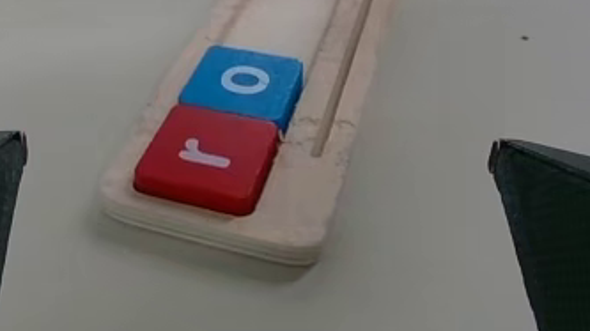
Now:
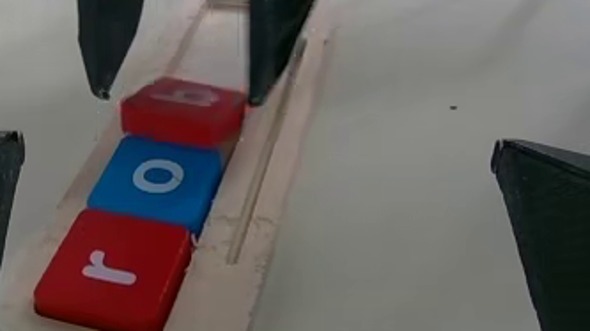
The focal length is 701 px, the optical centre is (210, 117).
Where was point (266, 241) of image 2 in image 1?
[348, 140]
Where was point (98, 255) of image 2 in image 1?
[192, 142]
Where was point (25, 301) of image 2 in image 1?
[125, 179]
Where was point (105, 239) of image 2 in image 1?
[198, 130]
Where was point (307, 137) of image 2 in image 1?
[382, 57]
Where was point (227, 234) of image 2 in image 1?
[311, 132]
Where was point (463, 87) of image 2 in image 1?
[531, 22]
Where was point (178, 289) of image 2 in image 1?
[267, 175]
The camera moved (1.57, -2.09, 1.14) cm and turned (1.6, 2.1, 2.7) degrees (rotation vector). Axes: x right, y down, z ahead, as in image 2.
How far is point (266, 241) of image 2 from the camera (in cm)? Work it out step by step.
Match in image 1: (348, 140)
Lens distortion: small
Without the rotation = (348, 140) rotated by (-1.6, -2.1, -2.7) degrees = (323, 154)
Shift in y = 154 - 241 = -87 px
Pixels from centre = 154 - 117 = 37 px
Depth = (focal length · move down - pixels from centre · move ahead) / shift = (701 · (-2.09) - 37 · 1.14) / (-87) = (-1465.09 - 42.18) / (-87) = -1507.27 / (-87) = 17.3 cm
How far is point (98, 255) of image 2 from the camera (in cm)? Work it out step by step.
Match in image 1: (192, 142)
Lens distortion: small
Without the rotation = (192, 142) rotated by (-1.6, -2.1, -2.7) degrees = (168, 163)
Shift in y = 163 - 255 = -92 px
Pixels from centre = 163 - 117 = 46 px
Depth = (focal length · move down - pixels from centre · move ahead) / shift = (701 · (-2.09) - 46 · 1.14) / (-92) = (-1465.09 - 52.44) / (-92) = -1517.53 / (-92) = 16.5 cm
